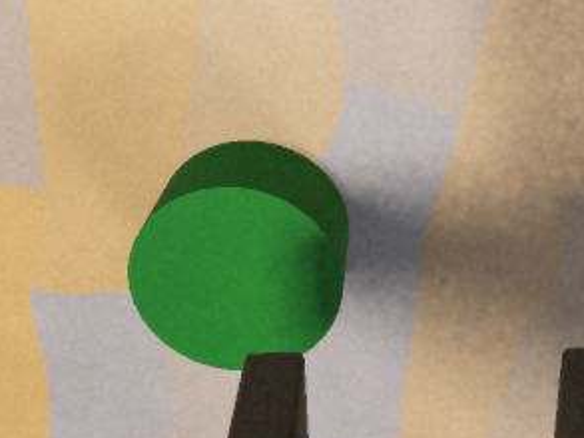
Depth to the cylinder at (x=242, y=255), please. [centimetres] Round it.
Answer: Around 19 cm.
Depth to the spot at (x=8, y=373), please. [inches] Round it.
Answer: I'd say 10 in.
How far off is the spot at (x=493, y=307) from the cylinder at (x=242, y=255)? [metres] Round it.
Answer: roughly 0.07 m
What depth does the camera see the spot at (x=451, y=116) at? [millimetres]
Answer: Roughly 200 mm.
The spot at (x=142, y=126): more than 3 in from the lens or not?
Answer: Yes.
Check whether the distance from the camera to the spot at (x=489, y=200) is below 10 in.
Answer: Yes.
